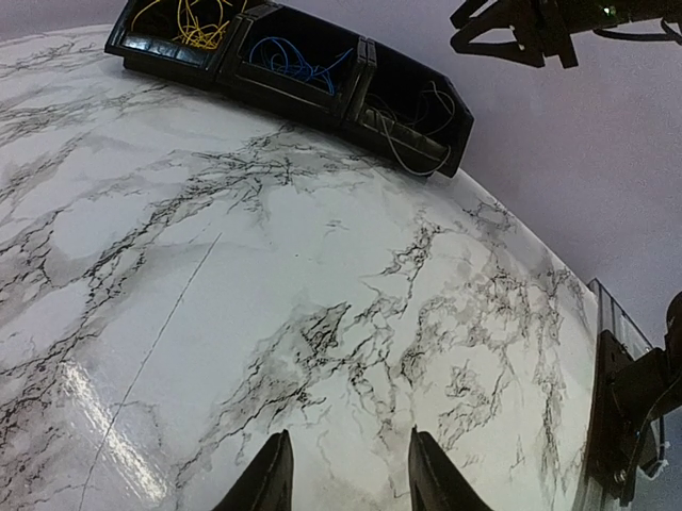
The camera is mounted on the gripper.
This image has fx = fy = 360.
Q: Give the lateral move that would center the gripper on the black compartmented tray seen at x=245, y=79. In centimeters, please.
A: left by 9.0 cm
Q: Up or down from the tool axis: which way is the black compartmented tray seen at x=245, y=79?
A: up
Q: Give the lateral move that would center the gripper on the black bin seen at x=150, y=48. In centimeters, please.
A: left by 18.0 cm
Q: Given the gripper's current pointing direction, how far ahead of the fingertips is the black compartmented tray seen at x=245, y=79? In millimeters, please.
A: 255 mm
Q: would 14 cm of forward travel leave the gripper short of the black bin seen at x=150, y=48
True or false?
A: true
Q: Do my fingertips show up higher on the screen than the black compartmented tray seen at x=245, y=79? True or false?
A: false
